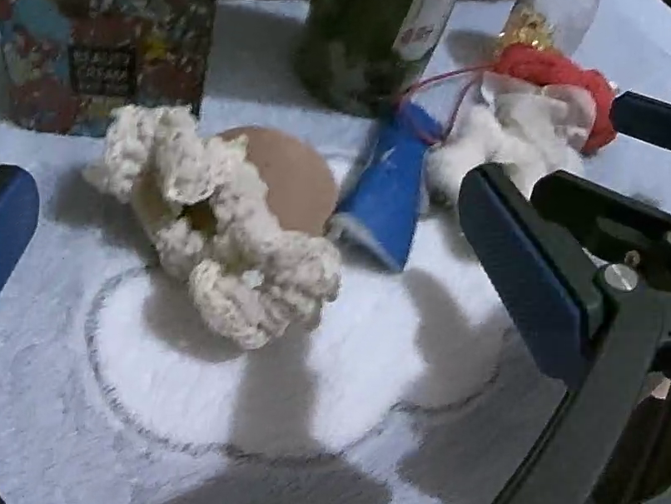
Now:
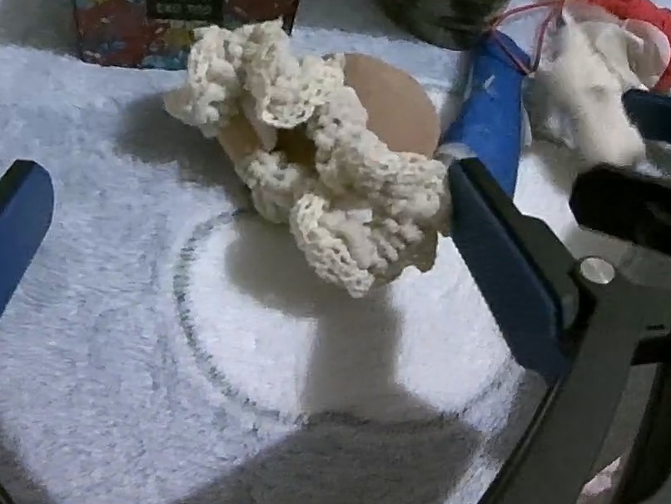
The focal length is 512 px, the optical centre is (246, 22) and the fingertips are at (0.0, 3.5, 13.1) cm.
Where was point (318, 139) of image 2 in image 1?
[218, 213]
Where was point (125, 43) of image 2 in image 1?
[55, 114]
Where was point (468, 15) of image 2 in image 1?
[381, 86]
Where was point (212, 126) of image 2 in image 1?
[126, 195]
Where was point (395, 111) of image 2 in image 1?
[293, 184]
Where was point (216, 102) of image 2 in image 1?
[130, 176]
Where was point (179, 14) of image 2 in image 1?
[99, 91]
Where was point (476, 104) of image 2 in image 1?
[373, 176]
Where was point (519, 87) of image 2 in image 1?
[421, 157]
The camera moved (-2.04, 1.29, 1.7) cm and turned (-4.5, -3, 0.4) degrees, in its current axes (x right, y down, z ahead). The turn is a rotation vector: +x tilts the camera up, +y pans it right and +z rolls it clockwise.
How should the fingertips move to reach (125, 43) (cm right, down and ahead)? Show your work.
Match in image 1: (55, 114)
Lens distortion: too large to triangulate
Depth by eye ~ 15.8 cm
Right of the camera = (x - centre x) * depth / focal length = (125 - 246) * 15.8 / 512 = -3.7 cm
Down from the camera = (y - centre y) * depth / focal length = (43 - 22) * 15.8 / 512 = 0.6 cm
Offset = (right, down, depth) - fingertips = (-3.7, 0.6, 15.8) - (0.0, 3.5, 13.1) = (-3.7, -2.9, 2.7) cm
If I closed now, would that point be between the fingertips? no
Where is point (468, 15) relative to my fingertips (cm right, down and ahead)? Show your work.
Match in image 1: (381, 86)
Lens distortion: too large to triangulate
Depth by eye ~ 18.2 cm
Right of the camera ~ 8.4 cm
Down from the camera ~ -0.3 cm
Offset = (right, down, depth) - fingertips = (8.4, -0.3, 18.2) - (0.0, 3.5, 13.1) = (8.4, -3.8, 5.1) cm
If I closed now, would that point be between the fingertips? no
